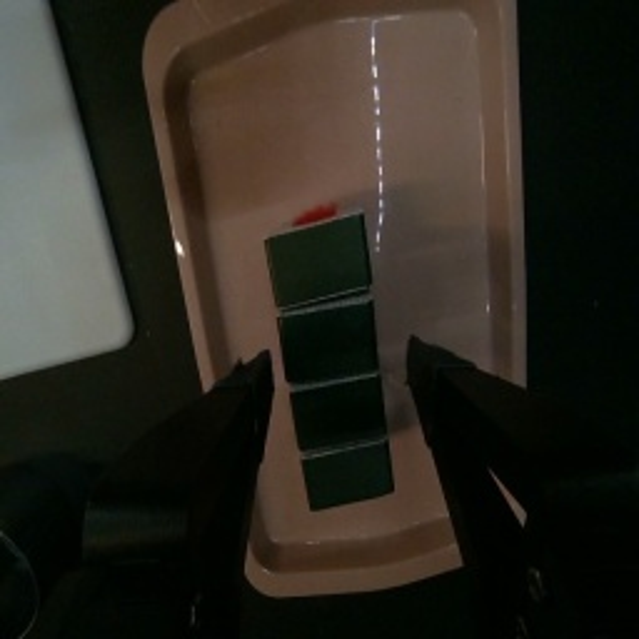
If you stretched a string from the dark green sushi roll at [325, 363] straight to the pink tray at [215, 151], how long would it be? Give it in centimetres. 8.7 cm.
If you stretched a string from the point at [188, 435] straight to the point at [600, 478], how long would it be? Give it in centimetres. 8.4 cm.
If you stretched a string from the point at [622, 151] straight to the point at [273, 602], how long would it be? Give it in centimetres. 24.9 cm.
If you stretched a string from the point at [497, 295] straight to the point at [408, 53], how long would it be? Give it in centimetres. 9.3 cm.
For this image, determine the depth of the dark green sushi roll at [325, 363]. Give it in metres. 0.151 m.
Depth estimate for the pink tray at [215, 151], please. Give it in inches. 6.8 in.
